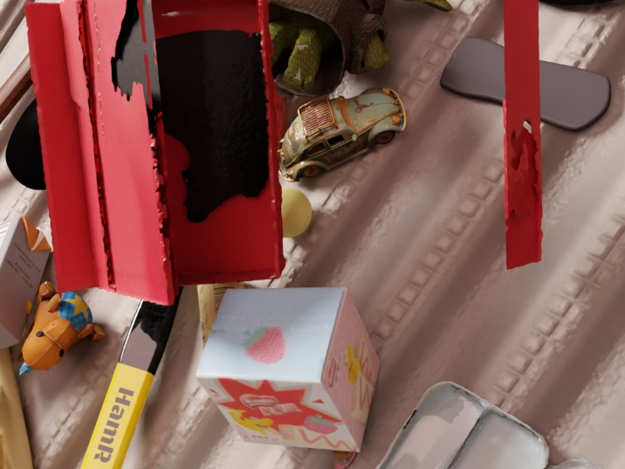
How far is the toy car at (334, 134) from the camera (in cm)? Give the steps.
Edges: (278, 153), (402, 101)
Actual size ≈ 10.7 cm
Size in pixels = √((402 - 278)² + (153 - 101)²) = 134 px
Focal length ≈ 800 px
Distance = focal length × actual size / size in pixels = 800 × 10.7 / 134 = 63.9 cm
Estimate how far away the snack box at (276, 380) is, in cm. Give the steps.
Edges: (196, 370), (379, 369)
Actual size ≈ 12.8 cm
Size in pixels = √((379 - 196)² + (370 - 369)²) = 183 px
Distance = focal length × actual size / size in pixels = 800 × 12.8 / 183 = 56.0 cm
